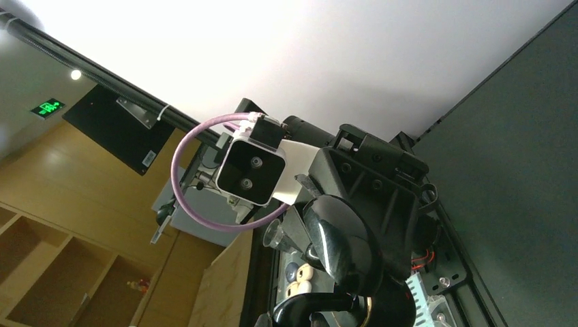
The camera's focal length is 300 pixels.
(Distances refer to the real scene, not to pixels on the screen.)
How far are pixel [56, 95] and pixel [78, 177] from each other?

Approx. 3.1ft

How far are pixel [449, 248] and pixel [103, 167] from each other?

Approx. 13.1ft

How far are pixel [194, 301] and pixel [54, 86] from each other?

Approx. 9.3ft

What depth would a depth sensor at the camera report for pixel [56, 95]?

Approx. 10.7ft

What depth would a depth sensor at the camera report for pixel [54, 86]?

Approx. 10.5ft

